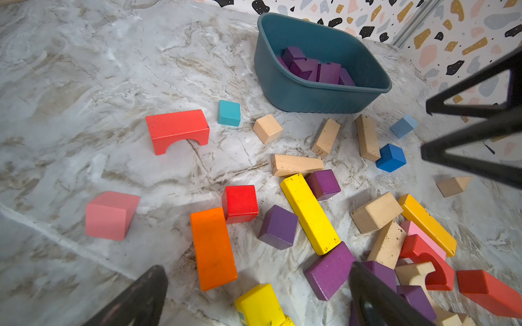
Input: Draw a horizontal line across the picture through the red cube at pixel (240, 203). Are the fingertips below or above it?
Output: below
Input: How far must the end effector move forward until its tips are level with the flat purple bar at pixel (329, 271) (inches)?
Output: around 2.4 inches
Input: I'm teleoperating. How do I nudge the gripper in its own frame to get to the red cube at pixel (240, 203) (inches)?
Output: 0.7 inches left, 0.8 inches down, 3.2 inches forward
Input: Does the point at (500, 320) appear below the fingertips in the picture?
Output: yes
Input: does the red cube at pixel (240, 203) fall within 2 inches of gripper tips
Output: no
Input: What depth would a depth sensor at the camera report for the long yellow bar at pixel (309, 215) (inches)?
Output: around 8.3 inches
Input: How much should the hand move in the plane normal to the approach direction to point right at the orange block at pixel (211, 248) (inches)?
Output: 1.5 inches left, 1.3 inches down
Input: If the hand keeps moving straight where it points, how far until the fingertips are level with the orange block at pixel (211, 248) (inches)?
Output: around 1.7 inches
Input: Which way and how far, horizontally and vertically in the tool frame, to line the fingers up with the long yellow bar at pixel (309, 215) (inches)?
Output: 2.3 inches right, 2.0 inches down
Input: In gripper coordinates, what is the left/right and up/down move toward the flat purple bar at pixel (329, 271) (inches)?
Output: 2.9 inches right, 3.4 inches down
